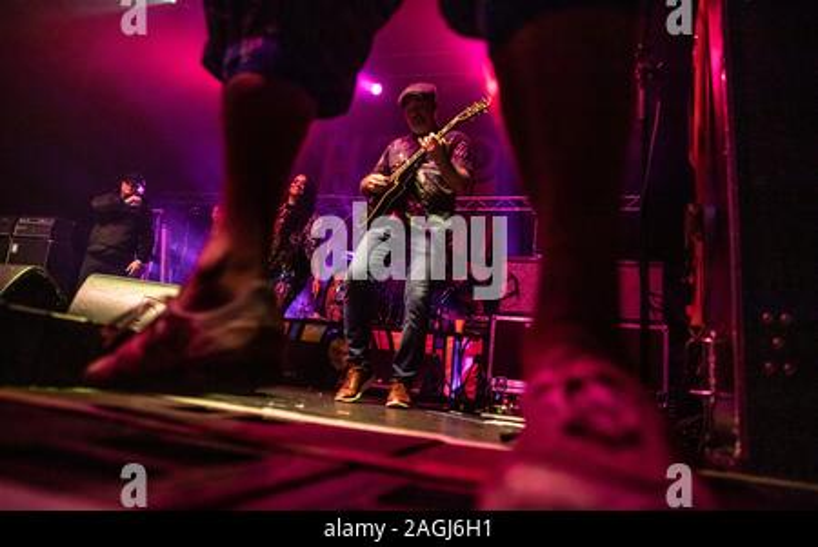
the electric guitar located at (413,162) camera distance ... 3.80 meters
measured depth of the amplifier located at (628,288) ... 4.74 meters
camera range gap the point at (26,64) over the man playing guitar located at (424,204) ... 2.77 meters
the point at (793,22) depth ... 1.83 meters
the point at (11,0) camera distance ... 5.86 meters
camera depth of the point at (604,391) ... 1.30 meters
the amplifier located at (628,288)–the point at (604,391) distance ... 3.60 meters
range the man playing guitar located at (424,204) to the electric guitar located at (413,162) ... 0.24 meters
